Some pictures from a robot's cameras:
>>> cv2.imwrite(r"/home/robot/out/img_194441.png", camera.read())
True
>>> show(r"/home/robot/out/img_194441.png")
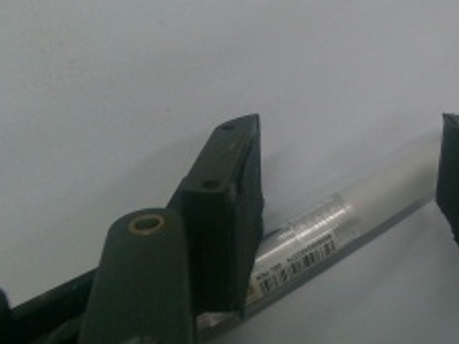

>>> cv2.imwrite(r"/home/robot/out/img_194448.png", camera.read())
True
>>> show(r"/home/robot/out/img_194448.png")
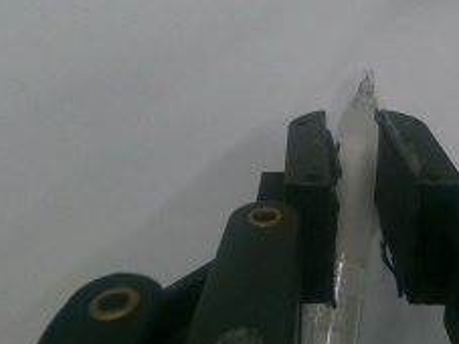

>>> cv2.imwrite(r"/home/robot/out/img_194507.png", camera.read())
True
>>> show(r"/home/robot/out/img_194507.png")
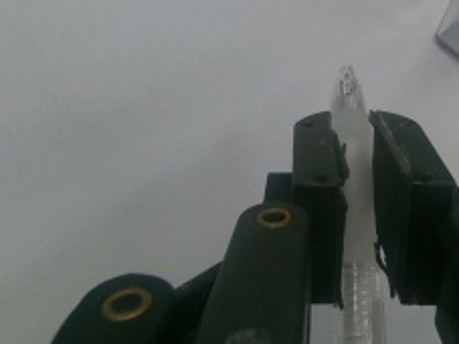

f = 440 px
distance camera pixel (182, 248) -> 13.7 centimetres.
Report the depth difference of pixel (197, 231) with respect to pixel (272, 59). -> Around -3.7 centimetres, I think.
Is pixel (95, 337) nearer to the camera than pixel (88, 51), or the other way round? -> Pixel (95, 337), I think.
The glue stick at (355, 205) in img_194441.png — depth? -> 9.9 centimetres from the camera.
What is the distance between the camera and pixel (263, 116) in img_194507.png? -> Approximately 16.2 centimetres.
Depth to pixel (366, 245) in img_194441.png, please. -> About 10.2 centimetres from the camera.
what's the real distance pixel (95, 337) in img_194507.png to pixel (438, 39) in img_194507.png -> ~18.5 centimetres
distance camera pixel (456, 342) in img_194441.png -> Roughly 9.1 centimetres.
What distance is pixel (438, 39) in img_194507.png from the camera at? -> I'd estimate 18.3 centimetres.
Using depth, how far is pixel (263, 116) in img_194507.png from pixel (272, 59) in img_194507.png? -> Roughly 2.9 centimetres.
